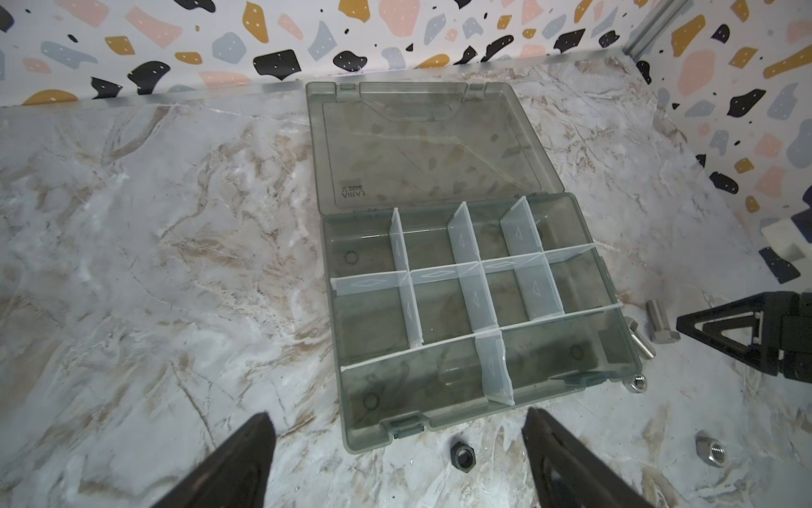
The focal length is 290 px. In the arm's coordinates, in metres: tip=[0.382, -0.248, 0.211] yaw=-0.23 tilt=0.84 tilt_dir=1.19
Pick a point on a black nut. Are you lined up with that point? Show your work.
Black nut: at (463, 457)
Spot straight below the gripper: (364, 401)
Error right in the picture ≈ 0.097 m
Error up in the picture ≈ -0.048 m
Picture right, in the arm's axes = (cos(yaw), sin(yaw)) = (cos(-0.23), sin(-0.23)) = (0.974, -0.228)
Picture up, in the arm's axes = (-sin(yaw), cos(yaw)) = (0.228, 0.974)
Move = error right × picture right + error up × picture up = 0.097 × (0.974, -0.228) + (-0.048) × (0.228, 0.974) = (0.084, -0.069) m
Target = tip + move = (0.382, -0.248) + (0.084, -0.069) = (0.466, -0.317) m
Length of the move = √(0.084² + (-0.069)²) = 0.109 m
Lined up (within 0.02 m)? 0.109 ≥ 0.02, so no
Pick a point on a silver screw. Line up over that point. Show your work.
Silver screw: at (666, 335)
Spot straight below the gripper: (364, 401)
Error right in the picture ≈ 0.372 m
Error up in the picture ≈ 0.062 m
Picture right, in the arm's axes = (cos(yaw), sin(yaw)) = (cos(-0.23), sin(-0.23)) = (0.974, -0.228)
Picture up, in the arm's axes = (-sin(yaw), cos(yaw)) = (0.228, 0.974)
Move = error right × picture right + error up × picture up = 0.372 × (0.974, -0.228) + 0.062 × (0.228, 0.974) = (0.376, -0.024) m
Target = tip + move = (0.382, -0.248) + (0.376, -0.024) = (0.758, -0.272) m
Length of the move = √(0.376² + (-0.024)²) = 0.377 m
Lined up already (within 0.02 m)? 0.377 ≥ 0.02, so no
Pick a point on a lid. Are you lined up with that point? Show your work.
Lid: at (412, 143)
Spot straight below the gripper: (364, 401)
Error right in the picture ≈ 0.054 m
Error up in the picture ≈ 0.296 m
Picture right, in the arm's axes = (cos(yaw), sin(yaw)) = (cos(-0.23), sin(-0.23)) = (0.974, -0.228)
Picture up, in the arm's axes = (-sin(yaw), cos(yaw)) = (0.228, 0.974)
Move = error right × picture right + error up × picture up = 0.054 × (0.974, -0.228) + 0.296 × (0.228, 0.974) = (0.120, 0.276) m
Target = tip + move = (0.382, -0.248) + (0.120, 0.276) = (0.502, 0.028) m
Length of the move = √(0.120² + 0.276²) = 0.301 m
Lined up (within 0.02 m)? 0.301 ≥ 0.02, so no
